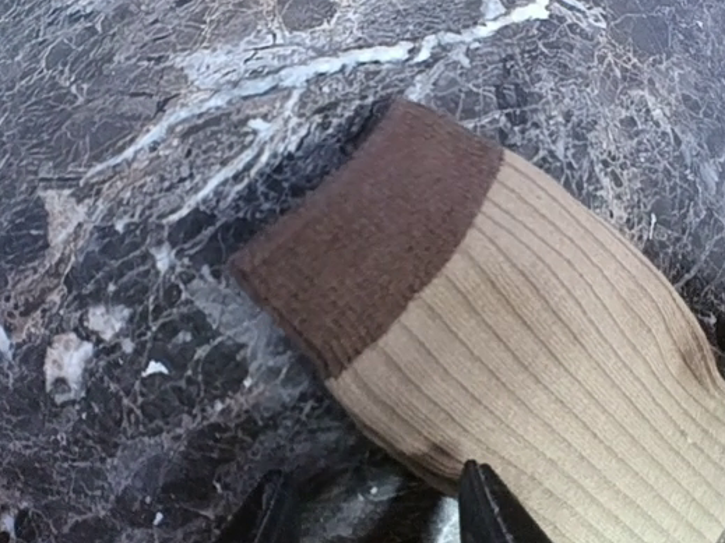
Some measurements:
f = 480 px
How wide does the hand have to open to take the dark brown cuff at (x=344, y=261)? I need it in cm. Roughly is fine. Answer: 3 cm
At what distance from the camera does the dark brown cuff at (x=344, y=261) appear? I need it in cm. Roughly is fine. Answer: 10 cm
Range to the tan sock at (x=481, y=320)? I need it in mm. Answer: 101 mm
